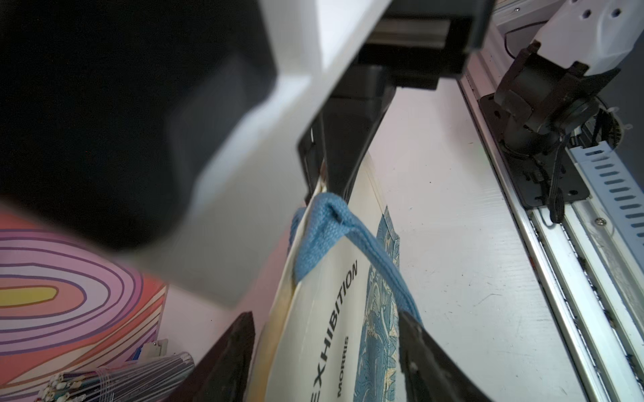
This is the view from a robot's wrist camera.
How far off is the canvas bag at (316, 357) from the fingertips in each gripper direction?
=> Left by 0.4cm, down by 2.7cm, forward by 0.3cm
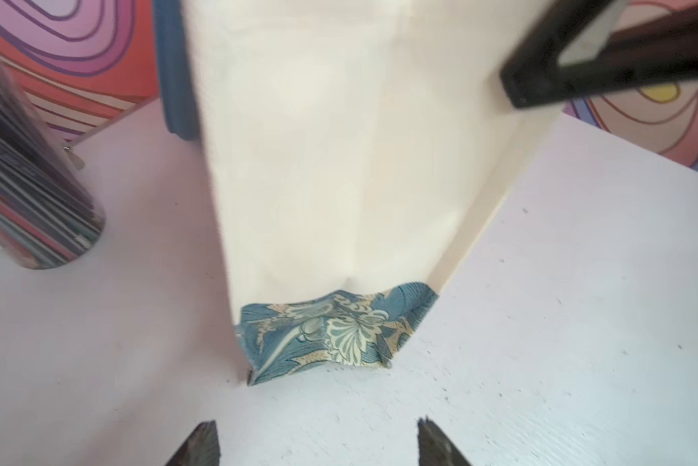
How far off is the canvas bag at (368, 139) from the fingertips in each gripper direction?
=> Right by 1.9cm, up by 6.6cm, forward by 6.3cm
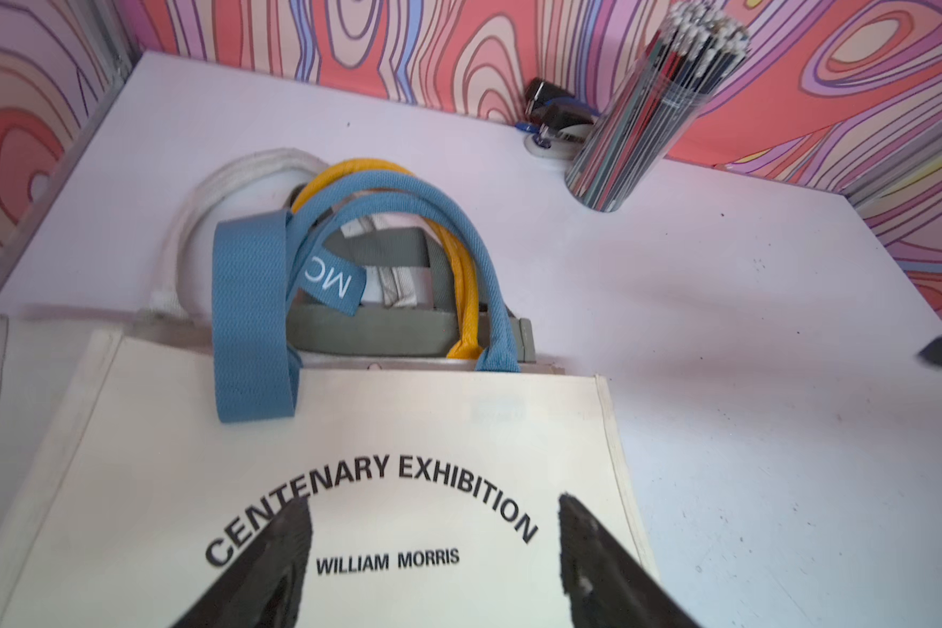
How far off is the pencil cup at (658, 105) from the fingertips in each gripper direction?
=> Right by 22.9cm, up by 10.1cm, forward by 34.9cm
